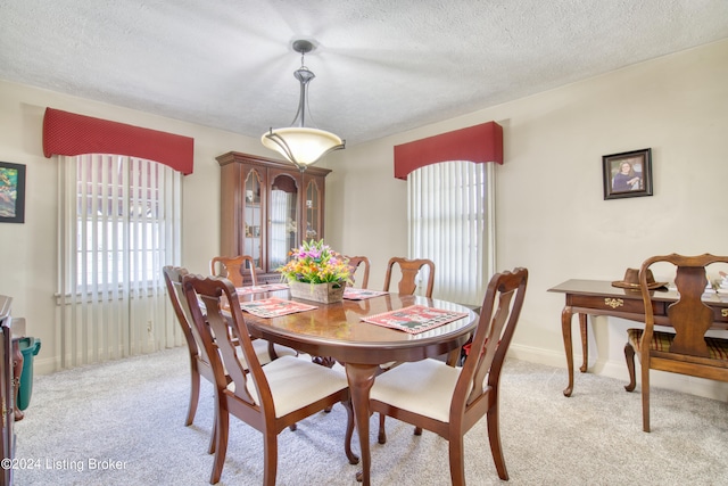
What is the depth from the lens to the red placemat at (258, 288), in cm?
254.1
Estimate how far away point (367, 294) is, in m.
2.361
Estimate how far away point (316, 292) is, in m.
2.021
